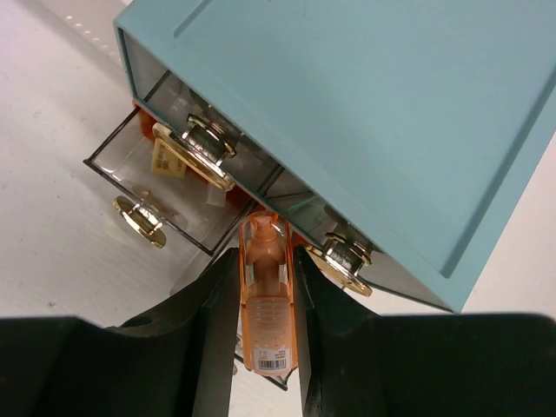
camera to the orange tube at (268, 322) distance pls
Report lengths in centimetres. 15.0 centimetres.
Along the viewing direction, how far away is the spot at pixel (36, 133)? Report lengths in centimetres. 21.7 centimetres.
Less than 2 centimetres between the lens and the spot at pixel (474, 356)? Nope.
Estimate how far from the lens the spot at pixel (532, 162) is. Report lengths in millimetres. 154 millimetres.
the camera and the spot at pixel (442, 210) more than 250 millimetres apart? Nope.
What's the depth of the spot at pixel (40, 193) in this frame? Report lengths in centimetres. 21.7 centimetres.
